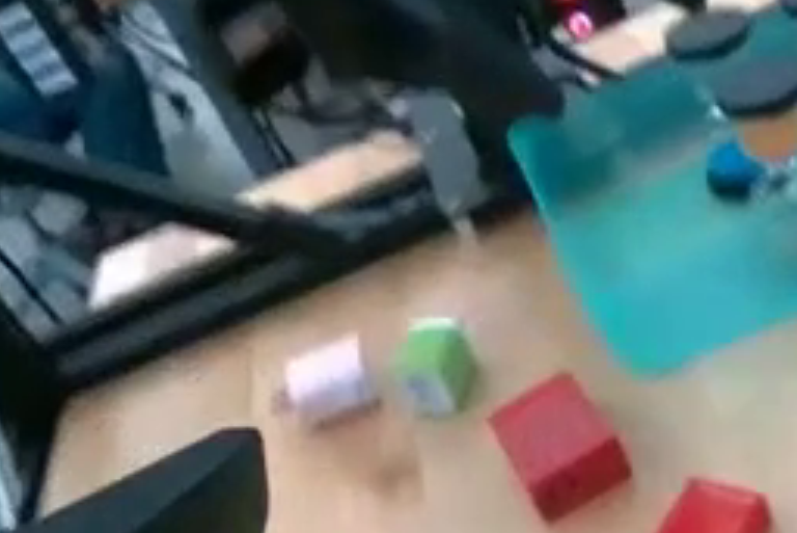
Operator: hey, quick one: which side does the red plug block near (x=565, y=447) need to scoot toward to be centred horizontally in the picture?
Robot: Left
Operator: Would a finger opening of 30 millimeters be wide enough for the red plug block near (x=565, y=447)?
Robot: Nope
